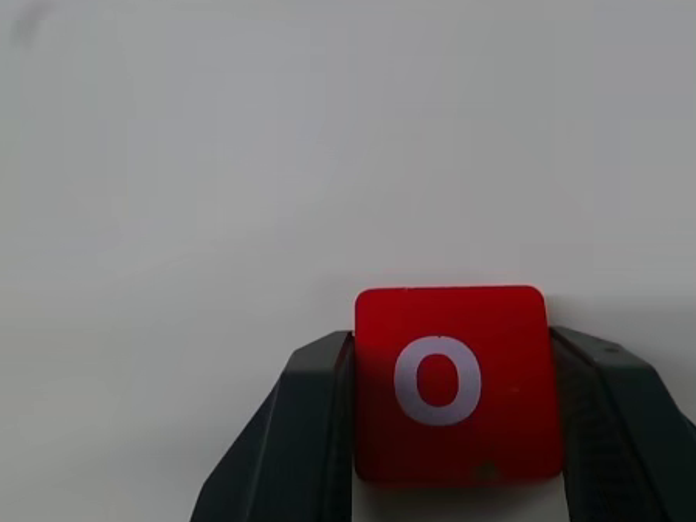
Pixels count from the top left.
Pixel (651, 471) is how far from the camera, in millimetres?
60 millimetres.
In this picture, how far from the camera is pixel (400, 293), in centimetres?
9.6 centimetres.
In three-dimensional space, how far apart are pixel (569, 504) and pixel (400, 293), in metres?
0.039 metres.
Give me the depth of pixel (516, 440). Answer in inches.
3.4 inches.
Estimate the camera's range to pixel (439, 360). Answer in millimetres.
91 millimetres.
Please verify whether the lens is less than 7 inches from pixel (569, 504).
Yep.
